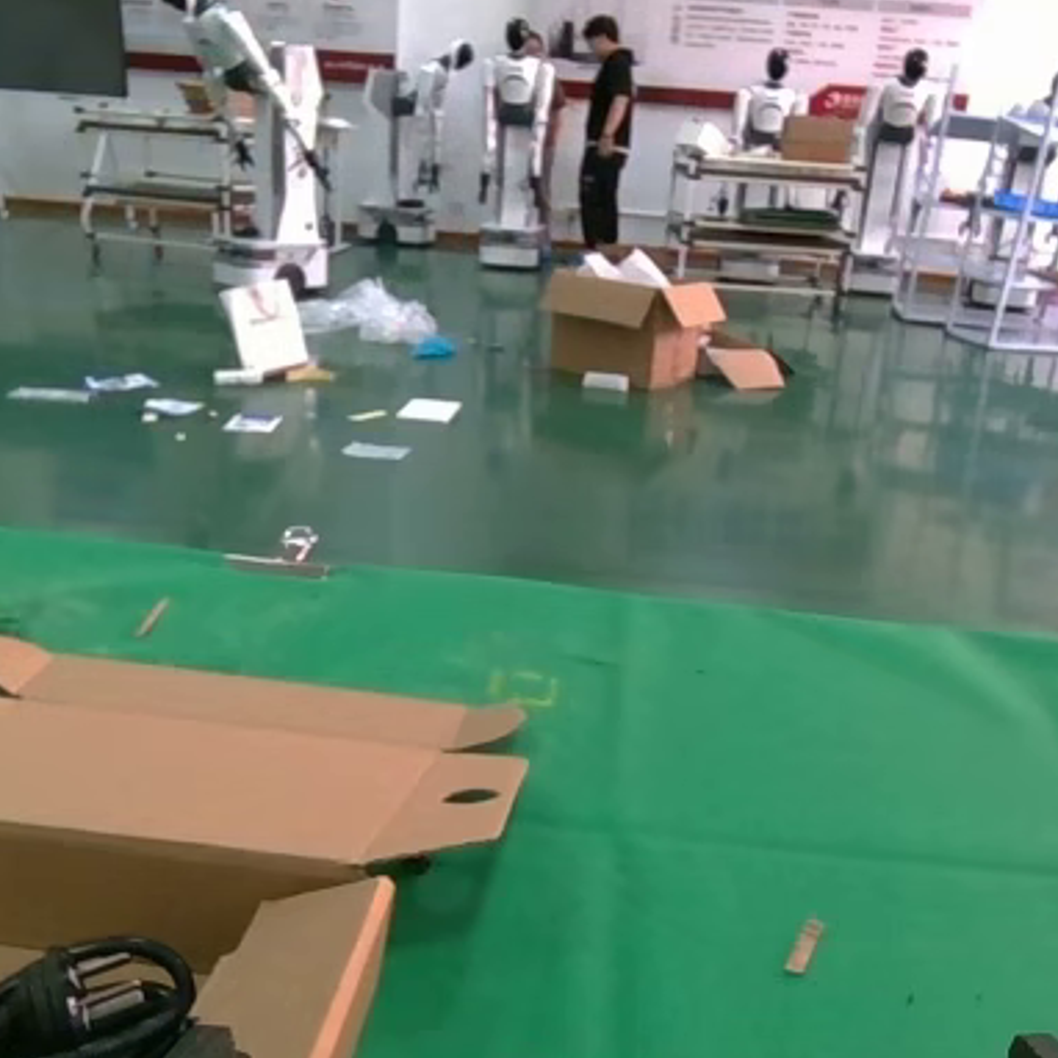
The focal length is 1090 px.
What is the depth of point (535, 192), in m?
5.610
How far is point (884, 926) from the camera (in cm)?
45.8
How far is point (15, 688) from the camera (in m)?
0.566
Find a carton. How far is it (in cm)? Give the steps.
Location: (616, 325)
Edges: (553, 324), (699, 339)
Span in pixels = √((699 - 553)² + (339 - 324)²) = 147 px
Real span ≈ 56.5 cm
Distance from the camera = focal length · real span / span in pixels = 1090 · 56.5 / 147 = 418.9 cm
